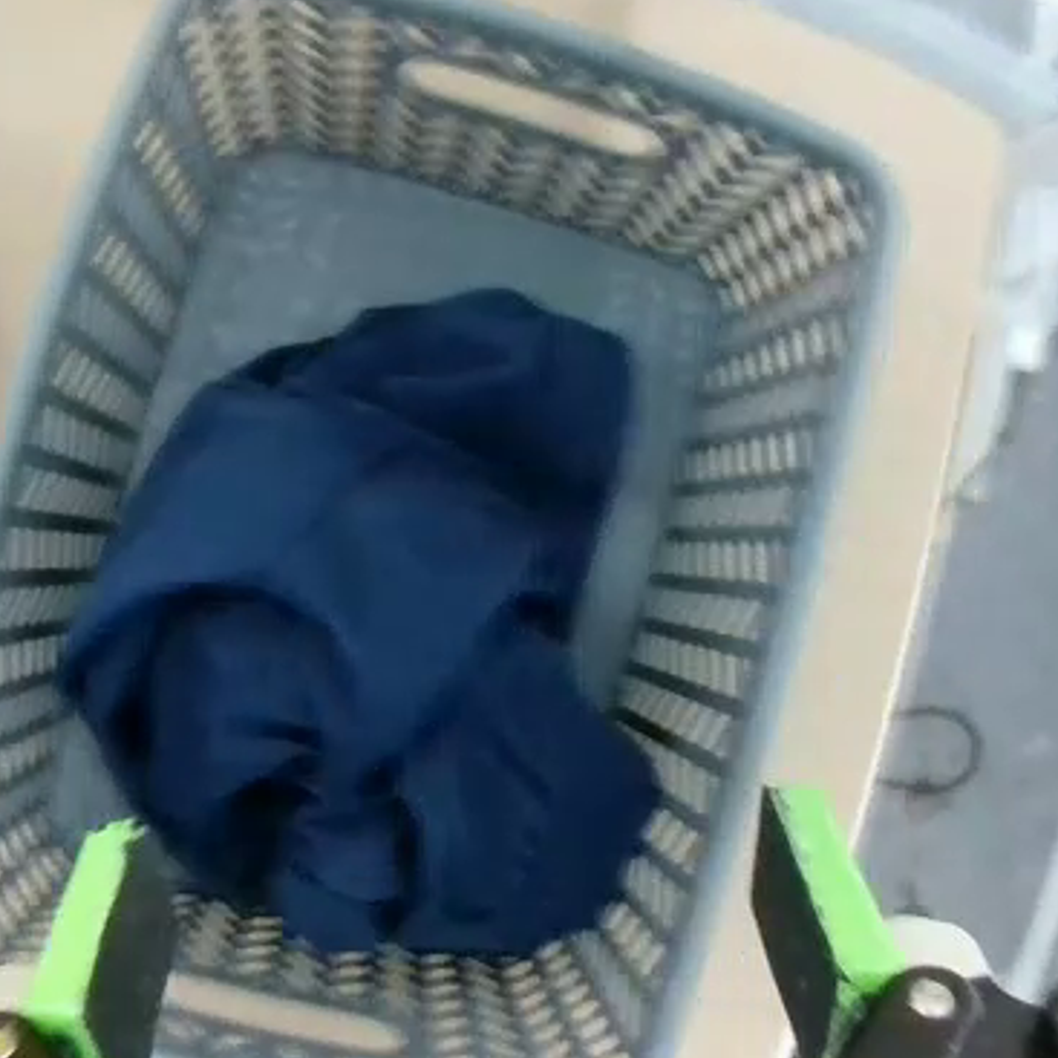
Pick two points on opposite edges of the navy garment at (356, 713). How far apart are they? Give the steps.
Actual size: about 19.3 cm
Endpoints: (332, 339), (372, 943)
Size in the image = sqrt((372 - 332)^2 + (943 - 339)^2) = 605 px
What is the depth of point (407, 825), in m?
0.277
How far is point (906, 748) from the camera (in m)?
1.370
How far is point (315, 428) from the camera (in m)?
0.274
